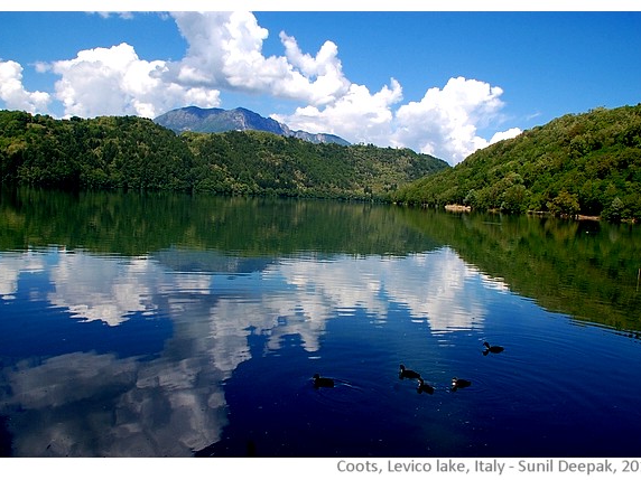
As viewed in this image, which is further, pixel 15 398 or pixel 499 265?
pixel 499 265

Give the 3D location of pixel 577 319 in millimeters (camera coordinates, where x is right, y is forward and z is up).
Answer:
(13482, 28914, -4174)

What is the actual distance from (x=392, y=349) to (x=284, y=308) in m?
7.97

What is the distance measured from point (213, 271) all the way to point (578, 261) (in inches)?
1361

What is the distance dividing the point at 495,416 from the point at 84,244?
132 ft

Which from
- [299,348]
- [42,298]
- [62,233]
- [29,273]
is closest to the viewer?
[299,348]

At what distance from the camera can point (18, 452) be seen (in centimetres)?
1339

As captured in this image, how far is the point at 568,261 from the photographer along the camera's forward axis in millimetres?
51593

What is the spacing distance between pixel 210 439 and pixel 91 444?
2.90 meters

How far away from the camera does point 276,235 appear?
224 ft

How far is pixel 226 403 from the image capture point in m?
16.2

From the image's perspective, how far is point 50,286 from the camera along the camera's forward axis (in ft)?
98.3

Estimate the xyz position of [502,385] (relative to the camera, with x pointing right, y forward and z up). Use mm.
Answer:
(6179, 18725, -4945)

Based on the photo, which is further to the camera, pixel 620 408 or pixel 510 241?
pixel 510 241

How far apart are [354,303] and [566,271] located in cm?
2353

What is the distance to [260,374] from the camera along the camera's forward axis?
18.7m

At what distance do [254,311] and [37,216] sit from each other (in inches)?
2124

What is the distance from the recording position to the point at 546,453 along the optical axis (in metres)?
14.3

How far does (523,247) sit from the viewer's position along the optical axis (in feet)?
208

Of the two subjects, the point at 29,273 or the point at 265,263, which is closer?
the point at 29,273

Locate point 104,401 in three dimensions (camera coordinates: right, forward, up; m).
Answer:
(-6.26, 16.06, -4.68)

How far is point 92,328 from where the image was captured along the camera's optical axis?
2315 cm

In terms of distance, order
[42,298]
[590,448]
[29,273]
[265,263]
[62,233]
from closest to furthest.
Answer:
[590,448], [42,298], [29,273], [265,263], [62,233]
